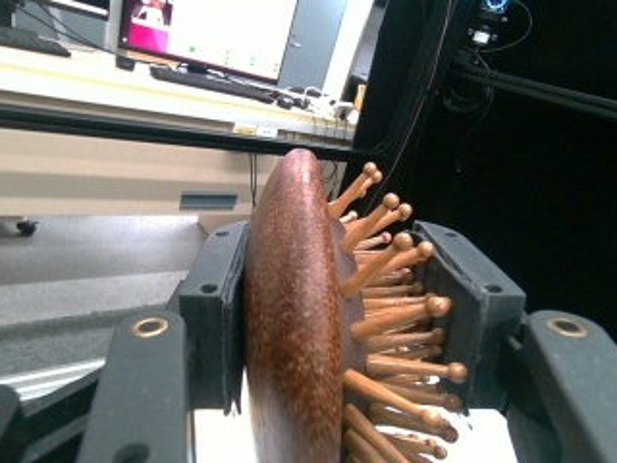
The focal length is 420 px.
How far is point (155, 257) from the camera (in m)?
1.73
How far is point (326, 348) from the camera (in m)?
0.07
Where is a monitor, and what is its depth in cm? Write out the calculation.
Location: (211, 33)
Opposite edges: (118, 41), (286, 41)
Size in the image = 286 − 118 = 168 px
Actual size ≈ 61.7 cm
Depth = focal length × actual size / size in the image = 420 × 61.7 / 168 = 154.2 cm
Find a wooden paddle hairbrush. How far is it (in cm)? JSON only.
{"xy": [332, 326], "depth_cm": 7.0}
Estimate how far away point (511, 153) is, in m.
1.26
